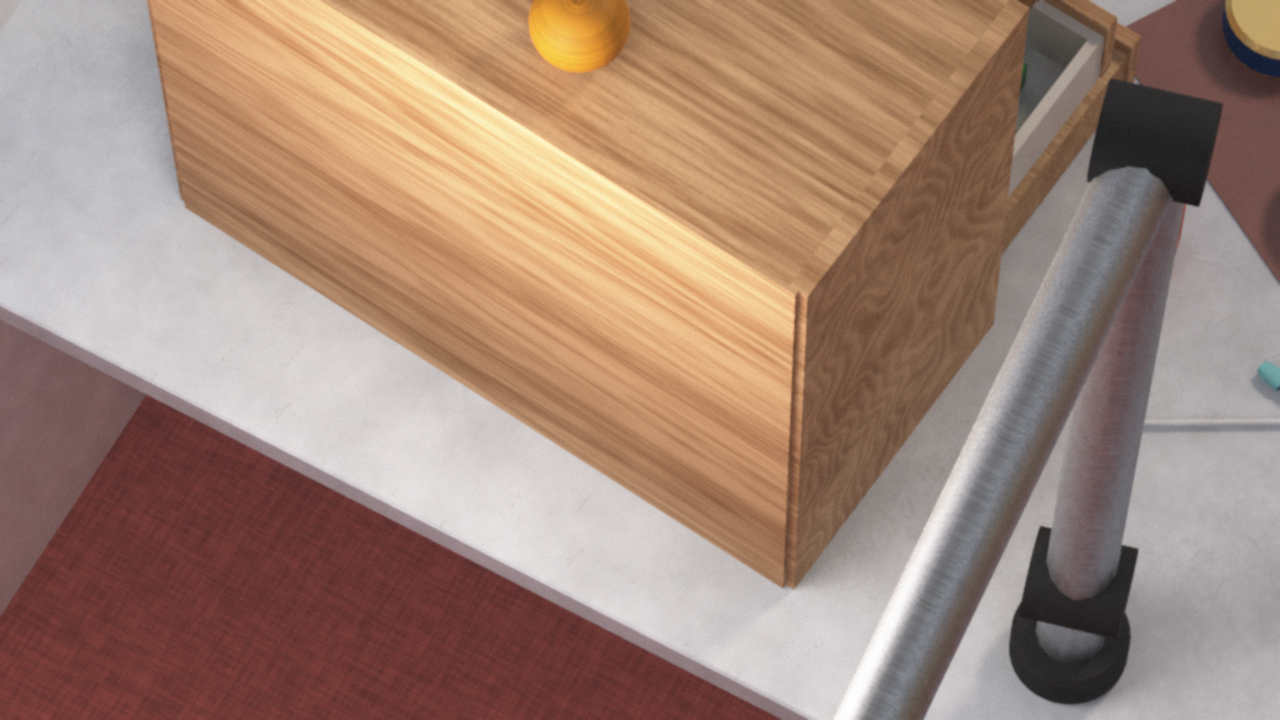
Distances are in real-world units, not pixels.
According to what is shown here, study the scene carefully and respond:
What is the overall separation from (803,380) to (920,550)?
33.3 centimetres

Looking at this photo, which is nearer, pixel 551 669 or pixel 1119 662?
pixel 1119 662

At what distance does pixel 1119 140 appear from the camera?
323.3 centimetres

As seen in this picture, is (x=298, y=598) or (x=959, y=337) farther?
(x=298, y=598)

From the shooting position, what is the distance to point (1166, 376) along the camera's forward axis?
390.8 centimetres

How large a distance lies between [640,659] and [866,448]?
857 mm

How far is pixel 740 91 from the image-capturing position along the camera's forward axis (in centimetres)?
350.3

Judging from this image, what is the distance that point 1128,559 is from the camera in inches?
145.40

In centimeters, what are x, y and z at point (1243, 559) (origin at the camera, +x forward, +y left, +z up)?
(384.8, -40.6, -13.4)

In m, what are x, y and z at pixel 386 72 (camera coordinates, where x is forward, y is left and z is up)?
(3.558, 0.158, 0.179)

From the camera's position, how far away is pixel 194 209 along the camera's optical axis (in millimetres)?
3960

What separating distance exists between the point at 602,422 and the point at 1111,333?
0.507 m

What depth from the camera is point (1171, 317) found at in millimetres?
3927

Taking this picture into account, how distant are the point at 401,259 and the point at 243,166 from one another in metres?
0.132

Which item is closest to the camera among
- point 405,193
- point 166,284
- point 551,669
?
point 405,193

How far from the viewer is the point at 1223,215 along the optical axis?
155.96 inches

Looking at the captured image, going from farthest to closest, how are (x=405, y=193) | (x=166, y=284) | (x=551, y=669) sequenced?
(x=551, y=669), (x=166, y=284), (x=405, y=193)

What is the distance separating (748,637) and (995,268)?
29.8 centimetres

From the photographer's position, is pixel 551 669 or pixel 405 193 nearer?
pixel 405 193

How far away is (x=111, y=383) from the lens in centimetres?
462.8

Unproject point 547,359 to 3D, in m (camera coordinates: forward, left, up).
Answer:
(3.775, 0.061, 0.000)

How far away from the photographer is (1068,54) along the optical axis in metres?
3.877

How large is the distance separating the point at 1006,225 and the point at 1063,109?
95 millimetres
